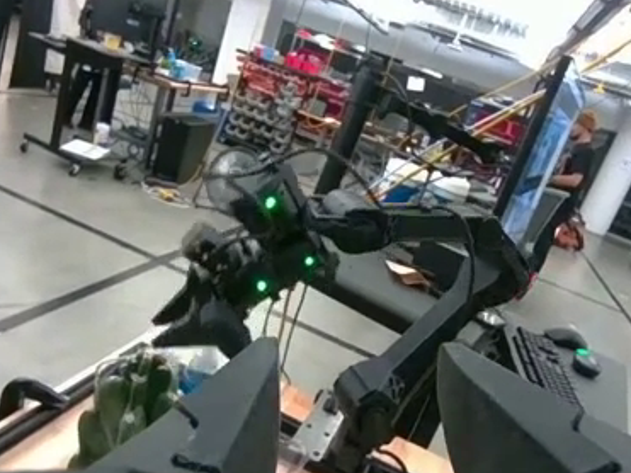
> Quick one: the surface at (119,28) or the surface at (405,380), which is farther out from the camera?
The surface at (119,28).
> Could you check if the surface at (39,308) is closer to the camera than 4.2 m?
Yes.
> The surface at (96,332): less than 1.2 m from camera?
No.
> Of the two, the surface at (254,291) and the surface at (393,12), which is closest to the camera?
The surface at (254,291).
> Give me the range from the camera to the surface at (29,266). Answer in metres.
About 2.69 m.
